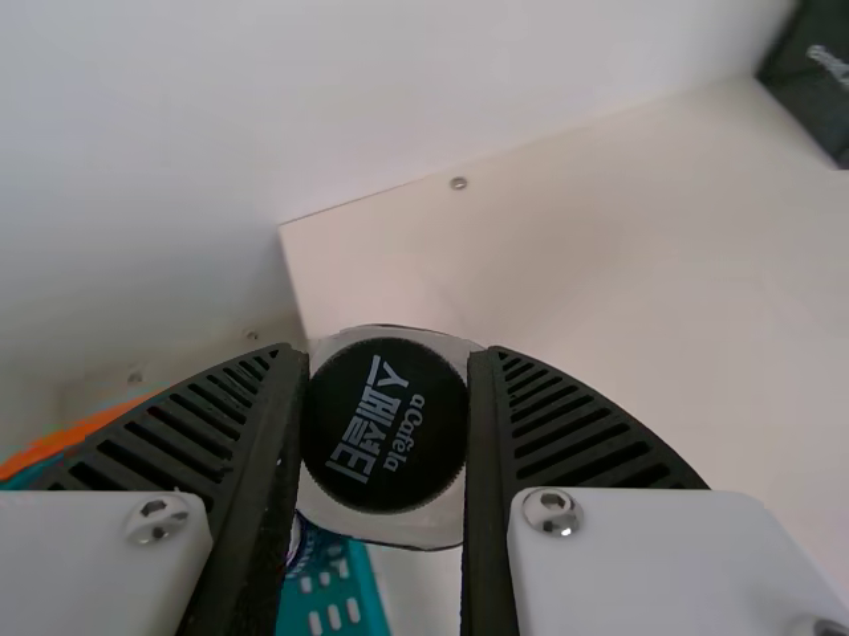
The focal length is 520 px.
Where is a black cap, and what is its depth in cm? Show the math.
Pixel: (388, 403)
Edges: (384, 338), (384, 512)
Size in pixels = 512 − 338 = 174 px
True size ≈ 3.7 cm
Depth = focal length × true size ÷ size in pixels = 520 × 3.7 ÷ 174 = 11.1 cm
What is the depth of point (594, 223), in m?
0.45
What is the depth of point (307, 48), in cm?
33.7
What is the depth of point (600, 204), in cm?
45.5
